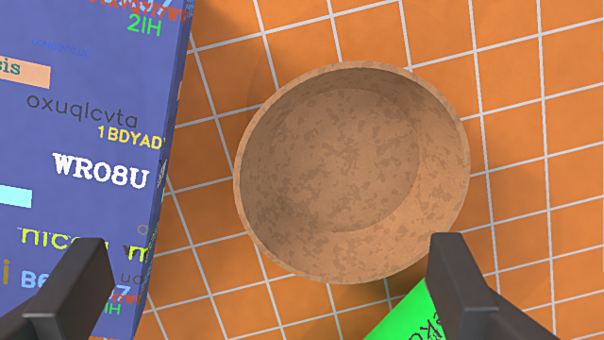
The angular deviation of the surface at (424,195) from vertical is 31 deg.
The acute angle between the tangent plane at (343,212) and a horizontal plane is 0 deg.
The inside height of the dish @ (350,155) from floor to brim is 1.8 centimetres.
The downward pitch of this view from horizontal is 69 deg.
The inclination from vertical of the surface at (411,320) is 2 deg.
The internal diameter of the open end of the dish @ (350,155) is 7.9 centimetres.
